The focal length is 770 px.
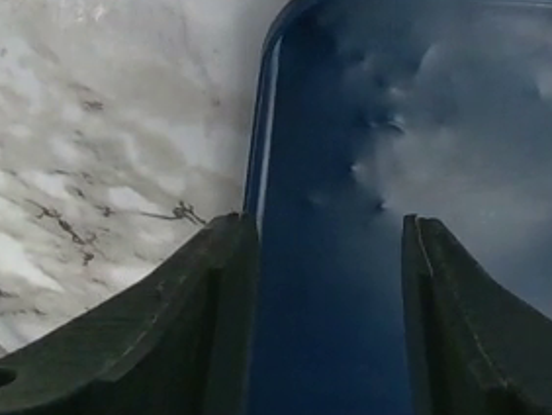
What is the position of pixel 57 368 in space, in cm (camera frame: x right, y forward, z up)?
(-2.1, 8.0, -1.6)

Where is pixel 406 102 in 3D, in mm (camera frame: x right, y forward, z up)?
(33, 193, 27)

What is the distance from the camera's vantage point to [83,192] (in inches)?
7.97

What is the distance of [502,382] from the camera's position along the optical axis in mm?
70

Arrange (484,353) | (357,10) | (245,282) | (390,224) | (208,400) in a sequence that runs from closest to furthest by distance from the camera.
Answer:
(484,353), (208,400), (245,282), (357,10), (390,224)

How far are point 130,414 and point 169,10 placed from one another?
0.394 feet

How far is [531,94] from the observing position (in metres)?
0.194

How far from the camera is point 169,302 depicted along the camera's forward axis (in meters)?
0.101

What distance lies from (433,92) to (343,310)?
71 mm

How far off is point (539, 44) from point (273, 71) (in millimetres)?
68

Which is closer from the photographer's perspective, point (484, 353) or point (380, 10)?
point (484, 353)

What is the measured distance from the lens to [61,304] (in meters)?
0.219

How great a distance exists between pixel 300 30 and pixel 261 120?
2.5 cm

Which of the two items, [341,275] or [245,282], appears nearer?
[245,282]

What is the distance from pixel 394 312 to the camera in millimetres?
227

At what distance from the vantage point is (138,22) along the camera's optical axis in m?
0.180

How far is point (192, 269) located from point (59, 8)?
0.298ft

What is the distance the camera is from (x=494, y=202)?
0.210 m

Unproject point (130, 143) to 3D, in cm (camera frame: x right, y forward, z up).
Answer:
(-3.6, 19.6, 1.6)

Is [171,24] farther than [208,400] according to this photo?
Yes

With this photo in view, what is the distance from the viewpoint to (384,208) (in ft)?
0.686

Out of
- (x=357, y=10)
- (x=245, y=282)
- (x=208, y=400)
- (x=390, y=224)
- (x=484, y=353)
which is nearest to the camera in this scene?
(x=484, y=353)
